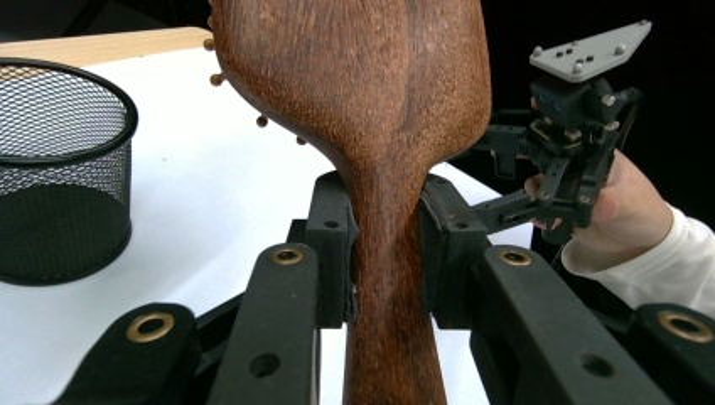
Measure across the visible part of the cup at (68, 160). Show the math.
Real span: about 12.6 cm
Edge pixels: (68, 66), (68, 280)
Span in pixels = 280 - 66 = 214 px
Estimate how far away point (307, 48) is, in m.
0.091
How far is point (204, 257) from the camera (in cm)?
26.8
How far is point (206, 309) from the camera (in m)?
0.240
